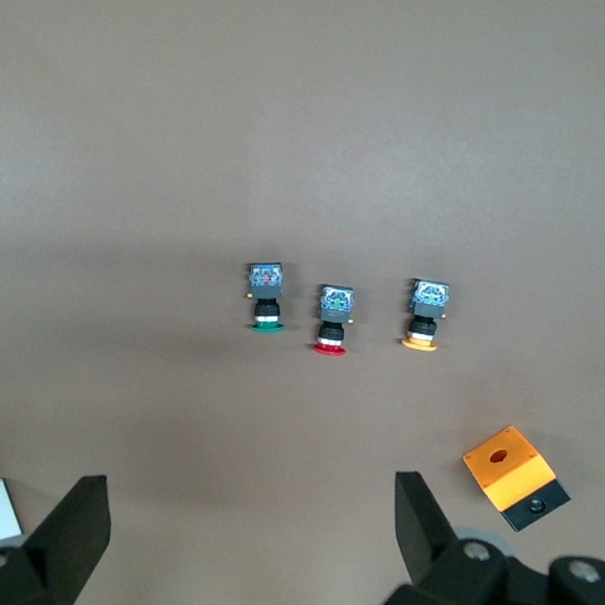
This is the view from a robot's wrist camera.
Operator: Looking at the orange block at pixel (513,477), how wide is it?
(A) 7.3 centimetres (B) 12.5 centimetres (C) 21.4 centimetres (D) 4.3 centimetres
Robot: A
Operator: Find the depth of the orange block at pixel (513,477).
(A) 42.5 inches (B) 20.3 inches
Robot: B
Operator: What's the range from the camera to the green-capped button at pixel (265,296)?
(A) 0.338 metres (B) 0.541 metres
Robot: B
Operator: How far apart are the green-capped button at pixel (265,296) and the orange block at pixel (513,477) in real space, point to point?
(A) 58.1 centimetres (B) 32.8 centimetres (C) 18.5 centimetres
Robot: B
